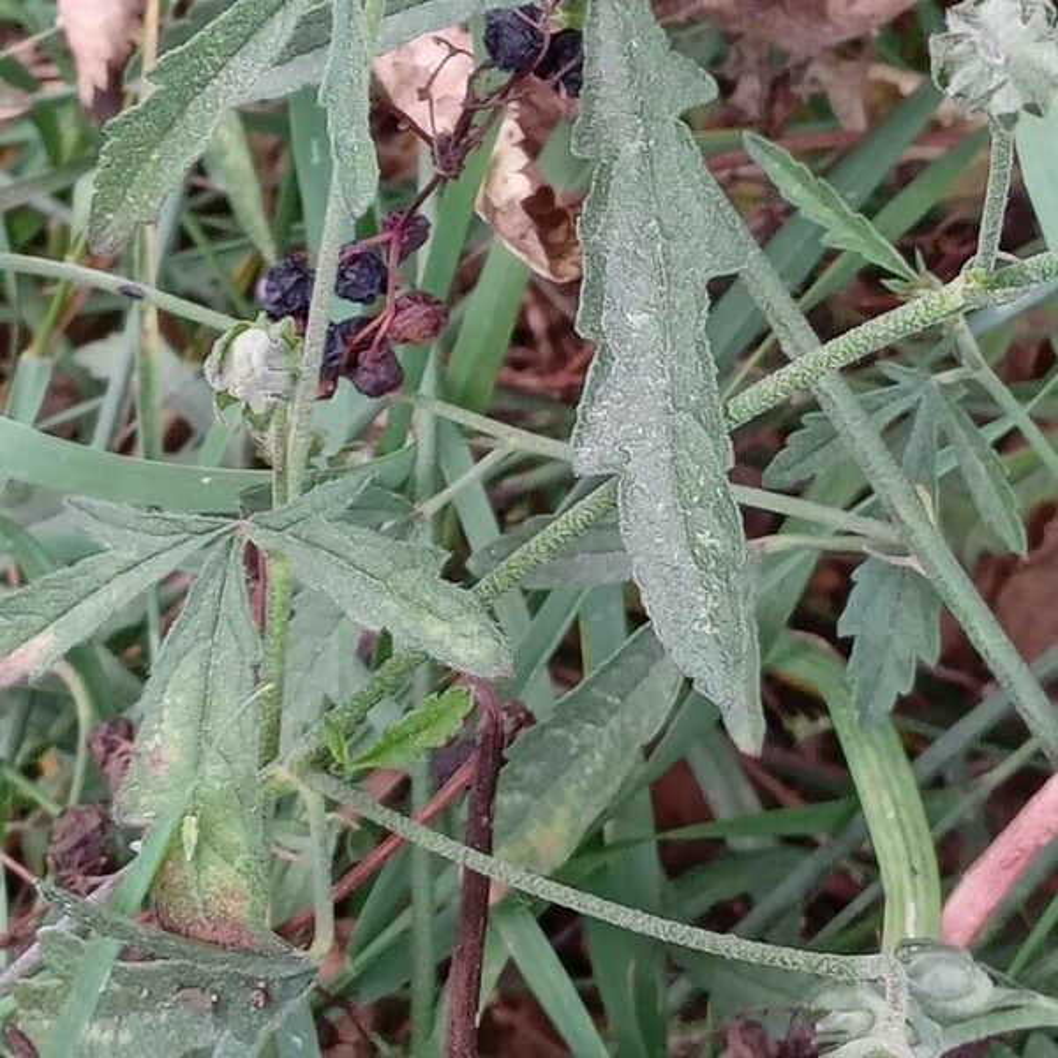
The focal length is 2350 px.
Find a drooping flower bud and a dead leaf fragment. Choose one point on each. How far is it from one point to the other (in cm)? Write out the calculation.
Drooping flower bud: at (254, 365), depth ≈ 29.8 cm
Dead leaf fragment: at (528, 207), depth ≈ 39.7 cm
Difference across the image ≈ 4.8 cm
Depth difference = 39.7 - 29.8 = 9.9 cm
Distance = √(difference across the image² + depth difference²) = √(4.8² + 9.9²) = 11.0 cm
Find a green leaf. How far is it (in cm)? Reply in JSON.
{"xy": [205, 759], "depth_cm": 30.4}
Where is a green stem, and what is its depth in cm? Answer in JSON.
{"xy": [610, 907], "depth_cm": 30.7}
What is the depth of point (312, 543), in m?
0.303
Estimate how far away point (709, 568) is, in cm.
28.2
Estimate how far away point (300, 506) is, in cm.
30.5
